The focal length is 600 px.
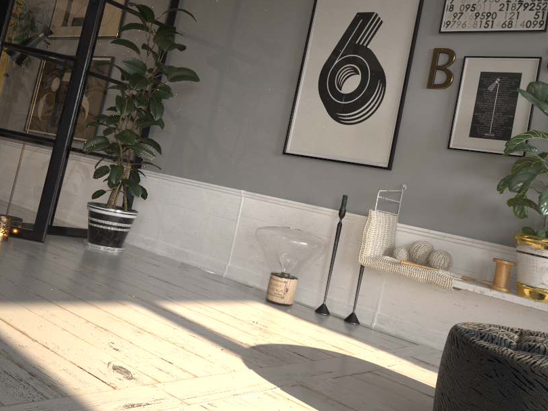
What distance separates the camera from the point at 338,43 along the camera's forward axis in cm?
379

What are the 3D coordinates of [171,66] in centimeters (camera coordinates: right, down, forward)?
(-67, -90, 383)

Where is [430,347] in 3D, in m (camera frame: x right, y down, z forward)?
(0.81, 0.73, 3.19)

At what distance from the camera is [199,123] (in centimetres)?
456

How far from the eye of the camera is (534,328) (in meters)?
2.90

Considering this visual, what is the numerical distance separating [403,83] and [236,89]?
1379mm

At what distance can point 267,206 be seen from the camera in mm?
4027

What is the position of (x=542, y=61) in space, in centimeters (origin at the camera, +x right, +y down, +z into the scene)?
(138, -74, 299)

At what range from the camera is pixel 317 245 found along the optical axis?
3.39 m

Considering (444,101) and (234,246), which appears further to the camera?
(234,246)

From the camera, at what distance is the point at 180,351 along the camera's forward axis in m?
2.19

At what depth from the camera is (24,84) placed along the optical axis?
12.7 feet

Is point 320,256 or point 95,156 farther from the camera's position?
point 95,156

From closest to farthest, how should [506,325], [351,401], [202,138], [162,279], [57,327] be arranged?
[351,401] → [57,327] → [506,325] → [162,279] → [202,138]

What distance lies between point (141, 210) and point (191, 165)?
2.04ft

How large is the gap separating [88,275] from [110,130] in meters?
1.51

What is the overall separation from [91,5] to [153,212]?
5.41ft

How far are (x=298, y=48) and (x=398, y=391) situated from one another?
8.20 feet

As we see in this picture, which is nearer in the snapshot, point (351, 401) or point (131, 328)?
point (351, 401)

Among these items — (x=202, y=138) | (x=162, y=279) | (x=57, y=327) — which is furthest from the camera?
(x=202, y=138)

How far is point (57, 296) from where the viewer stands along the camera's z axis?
263cm

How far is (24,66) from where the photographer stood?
388 cm

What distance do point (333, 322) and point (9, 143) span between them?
7.70 feet
